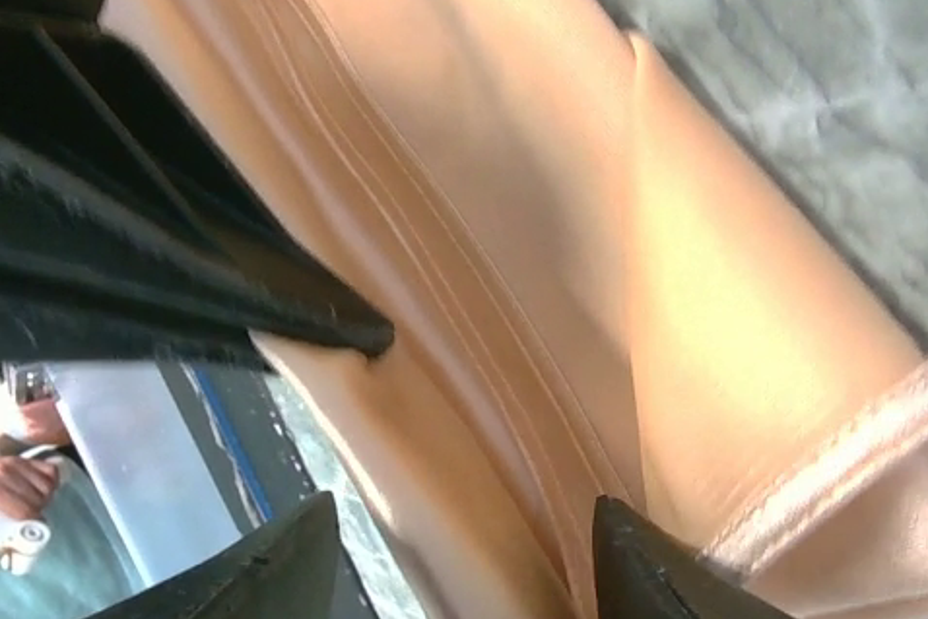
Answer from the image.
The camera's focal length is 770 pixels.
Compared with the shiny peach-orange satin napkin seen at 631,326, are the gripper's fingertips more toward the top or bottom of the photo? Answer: Bottom
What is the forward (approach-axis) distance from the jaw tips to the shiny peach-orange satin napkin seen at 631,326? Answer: 19 mm
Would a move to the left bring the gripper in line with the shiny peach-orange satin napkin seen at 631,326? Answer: No
